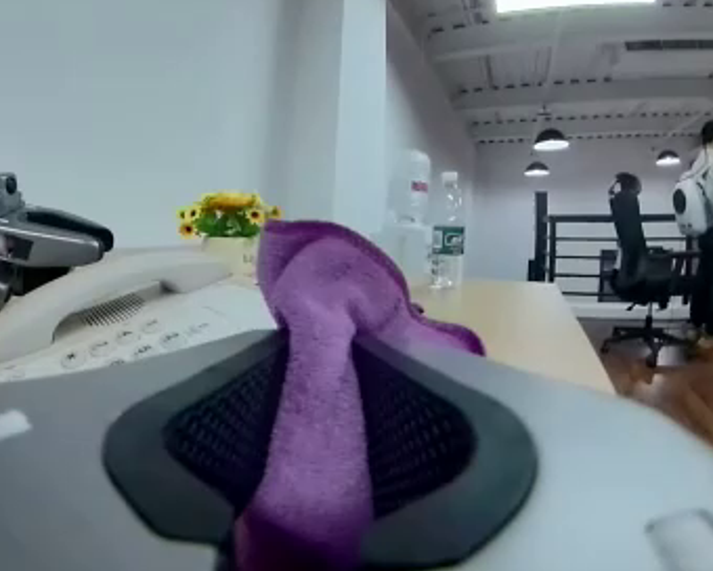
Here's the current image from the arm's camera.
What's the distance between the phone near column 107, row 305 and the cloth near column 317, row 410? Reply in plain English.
Looks like 19.9 centimeters.
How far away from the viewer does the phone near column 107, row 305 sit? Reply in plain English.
Estimated at 21.0 centimeters.
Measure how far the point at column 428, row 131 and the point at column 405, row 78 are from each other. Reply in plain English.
Estimated: 81.7 centimeters.
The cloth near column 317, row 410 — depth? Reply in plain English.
Roughly 11.5 centimeters from the viewpoint.
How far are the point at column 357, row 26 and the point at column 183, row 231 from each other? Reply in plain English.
Roughly 138.4 centimeters.
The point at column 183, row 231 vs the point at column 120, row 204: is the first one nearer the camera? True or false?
True
